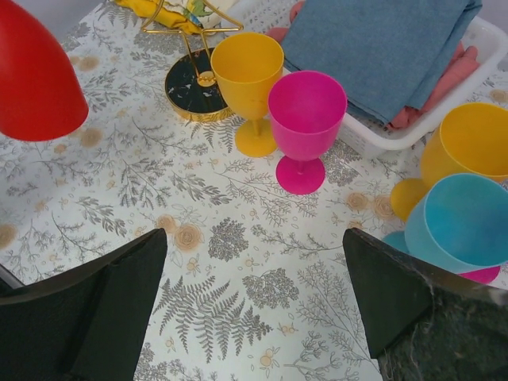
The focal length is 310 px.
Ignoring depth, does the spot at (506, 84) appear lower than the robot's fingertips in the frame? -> no
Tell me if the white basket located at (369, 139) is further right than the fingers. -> yes
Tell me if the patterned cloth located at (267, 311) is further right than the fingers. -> yes
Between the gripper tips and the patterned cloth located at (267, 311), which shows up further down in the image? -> the patterned cloth located at (267, 311)
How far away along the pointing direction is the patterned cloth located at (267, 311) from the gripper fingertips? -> 6.0cm
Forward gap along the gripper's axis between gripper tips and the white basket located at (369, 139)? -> 20.6cm
